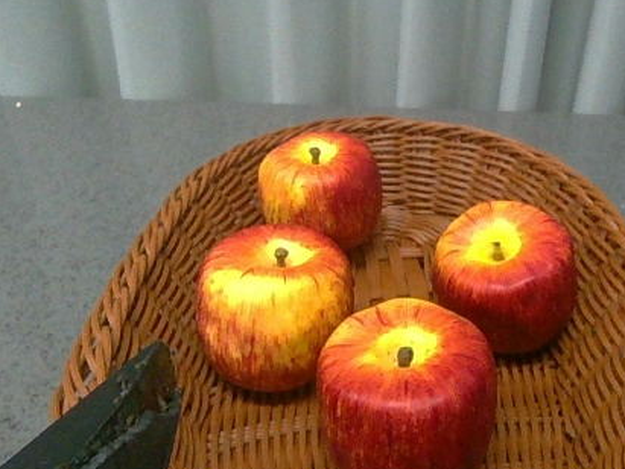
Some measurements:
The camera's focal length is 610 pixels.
How far away from the viewer does the basket seen at (605, 456) sit, in centimetres? Digits only.
22.4

Give me the depth of pixel (28, 398). Use centimetres. Digits only.
30.2

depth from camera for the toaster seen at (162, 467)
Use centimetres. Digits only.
Not in the image.

